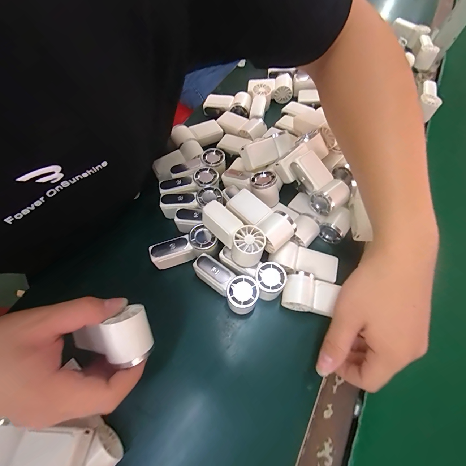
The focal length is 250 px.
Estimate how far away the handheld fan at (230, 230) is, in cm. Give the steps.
Edge pixels: (202, 212), (263, 252)
True size: about 9.5 cm
Size in the image = sqrt((263 - 202)^2 + (252 - 212)^2) = 73 px
Distance = focal length * true size / size in the image = 250 * 9.5 / 73 = 32.5 cm
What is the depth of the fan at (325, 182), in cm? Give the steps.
Edge pixels: (309, 151), (339, 207)
True size: about 9.4 cm
Size in the image = sqrt((339 - 309)^2 + (207 - 151)^2) = 64 px
Distance = focal length * true size / size in the image = 250 * 9.4 / 64 = 36.7 cm
